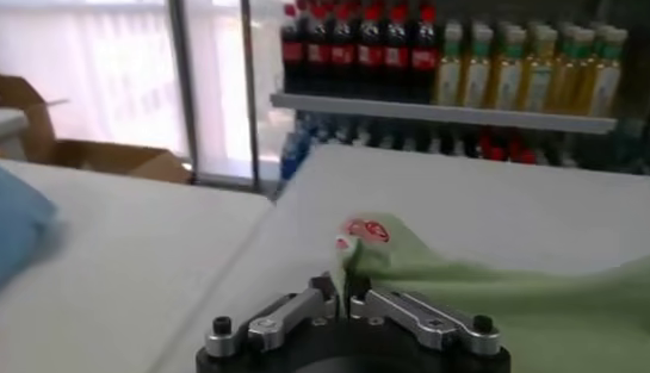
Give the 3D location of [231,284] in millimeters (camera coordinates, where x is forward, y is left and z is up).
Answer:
(320, 76, -80)

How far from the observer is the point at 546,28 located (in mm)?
993

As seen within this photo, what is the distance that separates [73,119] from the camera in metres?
2.11

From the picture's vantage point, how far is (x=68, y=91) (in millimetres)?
2037

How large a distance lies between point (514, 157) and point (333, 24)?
612 millimetres

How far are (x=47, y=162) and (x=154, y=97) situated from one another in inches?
27.23

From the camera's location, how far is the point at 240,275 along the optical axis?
331 millimetres

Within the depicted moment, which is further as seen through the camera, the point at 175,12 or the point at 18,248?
the point at 175,12

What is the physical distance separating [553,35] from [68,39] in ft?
6.87

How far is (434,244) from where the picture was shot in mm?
385

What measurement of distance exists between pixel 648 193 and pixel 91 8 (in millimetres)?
2182

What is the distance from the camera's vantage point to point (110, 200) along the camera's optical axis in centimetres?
42.9

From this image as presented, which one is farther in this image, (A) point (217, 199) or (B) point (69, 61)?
(B) point (69, 61)

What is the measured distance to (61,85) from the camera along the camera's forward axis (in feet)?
6.65

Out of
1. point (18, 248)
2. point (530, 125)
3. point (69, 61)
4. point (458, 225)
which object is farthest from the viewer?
point (69, 61)

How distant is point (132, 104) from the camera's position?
79.32 inches

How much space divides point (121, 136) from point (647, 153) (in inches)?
87.10

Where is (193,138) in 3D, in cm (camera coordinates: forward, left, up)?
(200.4, 67.5, 24.4)

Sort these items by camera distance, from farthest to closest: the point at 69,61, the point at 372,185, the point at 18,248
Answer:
the point at 69,61, the point at 372,185, the point at 18,248

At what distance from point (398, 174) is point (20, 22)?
7.464 ft

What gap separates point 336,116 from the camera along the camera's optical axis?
137.6cm

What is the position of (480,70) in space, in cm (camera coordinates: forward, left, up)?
(100.5, -39.2, 29.2)

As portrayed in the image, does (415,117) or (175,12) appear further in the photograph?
(175,12)
